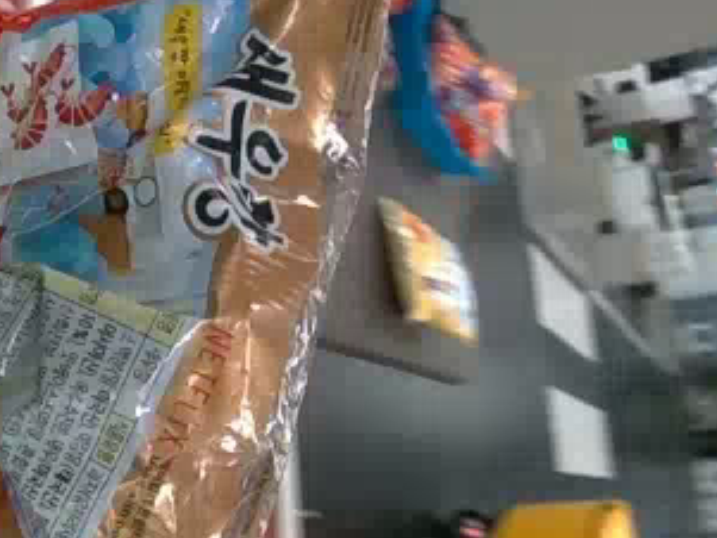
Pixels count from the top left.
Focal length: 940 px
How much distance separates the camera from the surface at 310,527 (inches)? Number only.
108.5
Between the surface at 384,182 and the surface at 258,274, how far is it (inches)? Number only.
51.5
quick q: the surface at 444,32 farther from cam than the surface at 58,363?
Yes
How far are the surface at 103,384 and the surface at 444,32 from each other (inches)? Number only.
58.8
